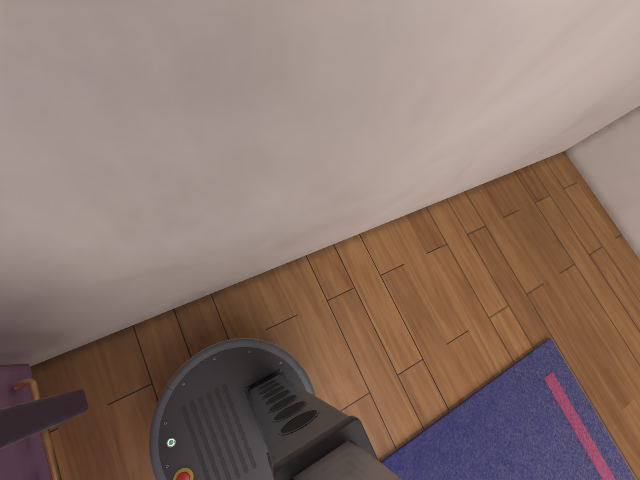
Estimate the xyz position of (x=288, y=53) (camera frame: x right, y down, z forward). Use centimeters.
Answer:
(-2.9, -16.9, 28.6)

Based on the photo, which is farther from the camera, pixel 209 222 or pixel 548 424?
pixel 548 424

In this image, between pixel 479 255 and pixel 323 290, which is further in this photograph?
pixel 479 255

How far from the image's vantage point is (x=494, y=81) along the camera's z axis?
1.768ft

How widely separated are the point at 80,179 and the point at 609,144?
7.625ft

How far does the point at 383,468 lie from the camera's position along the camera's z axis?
0.24 meters

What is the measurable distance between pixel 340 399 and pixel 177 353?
0.59m

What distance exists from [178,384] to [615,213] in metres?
2.32

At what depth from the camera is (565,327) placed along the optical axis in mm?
1489

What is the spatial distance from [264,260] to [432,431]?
0.89m

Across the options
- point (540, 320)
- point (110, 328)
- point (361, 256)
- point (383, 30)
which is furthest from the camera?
point (540, 320)

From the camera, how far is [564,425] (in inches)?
51.44

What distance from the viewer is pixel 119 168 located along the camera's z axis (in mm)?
327

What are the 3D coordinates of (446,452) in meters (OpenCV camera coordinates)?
(0.462, 0.777, 1.154)

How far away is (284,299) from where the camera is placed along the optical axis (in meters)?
1.20

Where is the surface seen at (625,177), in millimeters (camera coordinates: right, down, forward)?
(1641, -336, 1696)

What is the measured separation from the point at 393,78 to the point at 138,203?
1.178 feet

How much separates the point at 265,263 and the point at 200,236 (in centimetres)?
49.5

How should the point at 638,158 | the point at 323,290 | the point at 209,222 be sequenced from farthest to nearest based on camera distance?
1. the point at 638,158
2. the point at 323,290
3. the point at 209,222

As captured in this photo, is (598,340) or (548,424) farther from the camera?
(598,340)

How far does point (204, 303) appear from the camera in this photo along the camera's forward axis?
1128 millimetres

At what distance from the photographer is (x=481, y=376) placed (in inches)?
51.32

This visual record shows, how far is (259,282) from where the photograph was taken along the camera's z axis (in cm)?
120.0
